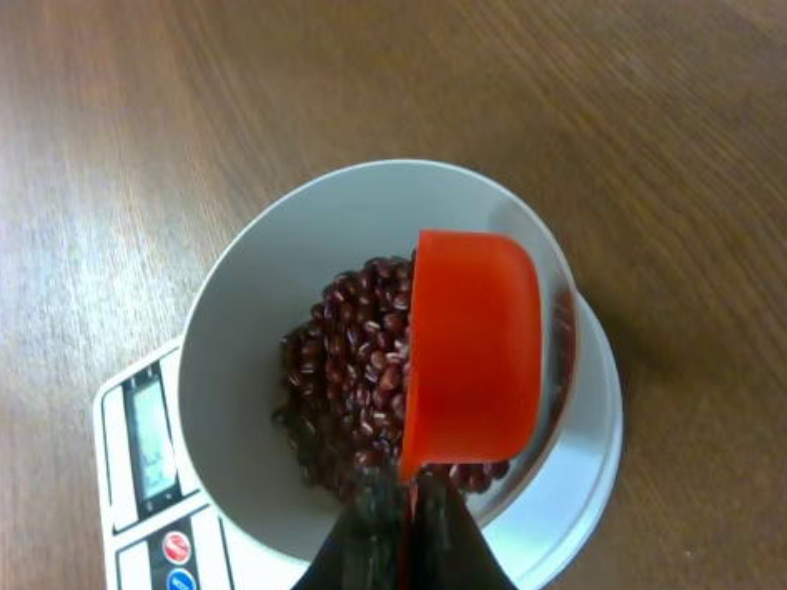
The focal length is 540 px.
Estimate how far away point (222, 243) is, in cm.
29.6
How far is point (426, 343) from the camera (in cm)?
10.8
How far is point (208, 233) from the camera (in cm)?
30.2
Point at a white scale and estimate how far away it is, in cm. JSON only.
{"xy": [180, 555], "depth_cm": 21.1}
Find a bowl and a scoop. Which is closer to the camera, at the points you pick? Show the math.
Bowl: pixel (350, 216), depth ≈ 19.0 cm
Scoop: pixel (476, 298), depth ≈ 11.3 cm
Comparison: 11.3 < 19.0
Answer: scoop
